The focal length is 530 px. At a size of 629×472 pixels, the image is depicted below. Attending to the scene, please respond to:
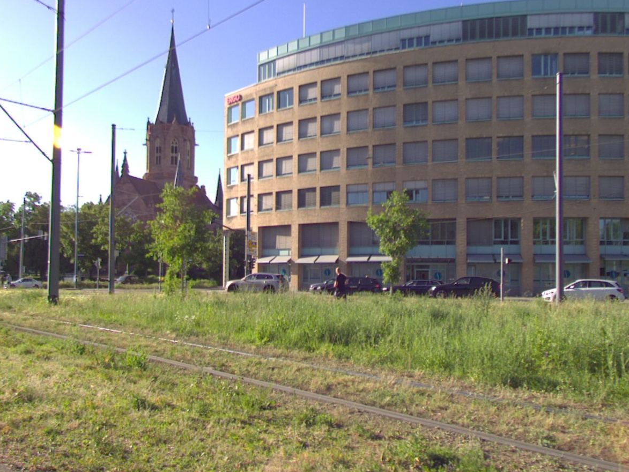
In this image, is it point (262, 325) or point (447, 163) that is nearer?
point (262, 325)

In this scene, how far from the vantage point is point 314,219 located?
53.8 m

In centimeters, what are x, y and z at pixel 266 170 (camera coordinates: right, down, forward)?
(-529, -687, 5809)

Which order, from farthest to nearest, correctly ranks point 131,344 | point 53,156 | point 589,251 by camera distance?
point 589,251 → point 53,156 → point 131,344

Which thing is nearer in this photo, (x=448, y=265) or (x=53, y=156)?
(x=53, y=156)

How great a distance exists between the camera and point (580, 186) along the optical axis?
157 feet

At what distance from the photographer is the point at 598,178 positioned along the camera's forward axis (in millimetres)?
47848

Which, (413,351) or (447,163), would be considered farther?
(447,163)

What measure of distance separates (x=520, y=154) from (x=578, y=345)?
50.2 m

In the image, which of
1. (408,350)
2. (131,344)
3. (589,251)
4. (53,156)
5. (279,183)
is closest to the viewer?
(408,350)

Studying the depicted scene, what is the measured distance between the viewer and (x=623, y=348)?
22.6 ft

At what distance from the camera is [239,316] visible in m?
12.2

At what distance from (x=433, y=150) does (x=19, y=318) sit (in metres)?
40.0

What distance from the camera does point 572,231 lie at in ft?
159

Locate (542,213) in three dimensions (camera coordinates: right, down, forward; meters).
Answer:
(19.74, -1.84, 47.55)

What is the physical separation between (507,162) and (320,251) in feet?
61.8

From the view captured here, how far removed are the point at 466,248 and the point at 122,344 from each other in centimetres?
4150

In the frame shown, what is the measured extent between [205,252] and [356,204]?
3325 centimetres

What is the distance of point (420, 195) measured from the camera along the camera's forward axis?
1971 inches

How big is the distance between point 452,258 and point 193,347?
135 ft

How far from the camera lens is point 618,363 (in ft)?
22.6

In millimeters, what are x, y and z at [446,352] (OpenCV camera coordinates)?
(1991, 1709, 8134)

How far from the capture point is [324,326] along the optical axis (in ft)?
32.4
